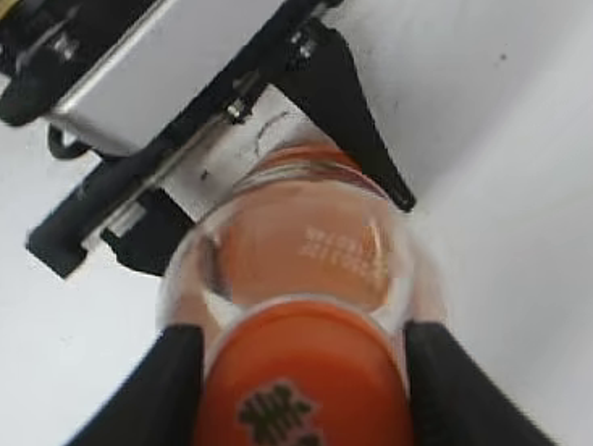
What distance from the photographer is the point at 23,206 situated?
1.102ft

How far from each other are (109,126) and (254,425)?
107mm

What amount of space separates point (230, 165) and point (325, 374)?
0.240 metres

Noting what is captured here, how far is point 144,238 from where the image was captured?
0.888 ft

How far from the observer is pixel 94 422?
9.0cm

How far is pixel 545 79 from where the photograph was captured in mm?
322

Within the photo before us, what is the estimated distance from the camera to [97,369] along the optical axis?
13.53 inches

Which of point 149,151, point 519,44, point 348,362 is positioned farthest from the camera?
point 519,44

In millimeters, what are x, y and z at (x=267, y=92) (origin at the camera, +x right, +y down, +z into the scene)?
(-12, -54, 329)

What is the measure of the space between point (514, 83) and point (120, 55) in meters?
0.194

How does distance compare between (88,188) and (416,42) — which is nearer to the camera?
(88,188)

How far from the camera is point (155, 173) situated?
26.7 cm

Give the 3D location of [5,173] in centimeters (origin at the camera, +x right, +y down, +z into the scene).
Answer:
(-12.1, -2.1, 33.5)

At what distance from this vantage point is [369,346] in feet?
0.331

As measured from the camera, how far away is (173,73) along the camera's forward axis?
185 mm

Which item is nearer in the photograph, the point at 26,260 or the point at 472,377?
the point at 472,377

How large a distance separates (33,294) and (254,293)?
0.786ft

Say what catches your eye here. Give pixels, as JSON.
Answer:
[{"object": "bottle", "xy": [304, 254]}]
